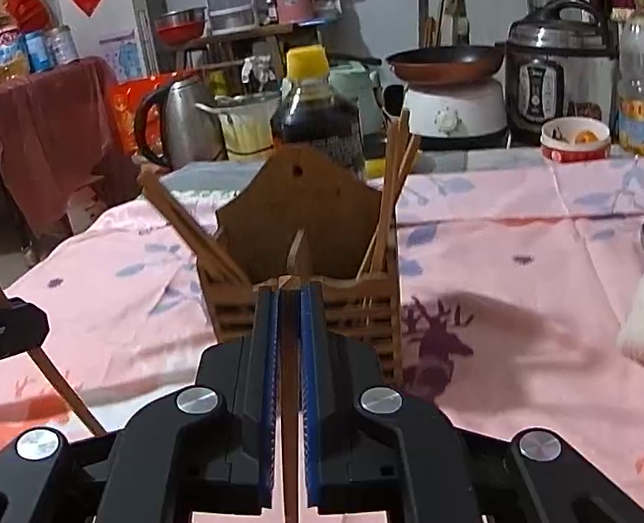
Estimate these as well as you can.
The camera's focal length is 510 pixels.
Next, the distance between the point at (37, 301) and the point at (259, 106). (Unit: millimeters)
Roughly 663 mm.
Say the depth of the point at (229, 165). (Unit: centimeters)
About 104.0 cm.
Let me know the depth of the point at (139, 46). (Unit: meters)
Depth: 2.310 m.
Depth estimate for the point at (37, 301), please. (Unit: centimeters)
Roughly 59.9 cm from the viewpoint.
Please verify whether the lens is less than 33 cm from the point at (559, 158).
no
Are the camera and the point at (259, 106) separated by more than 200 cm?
no
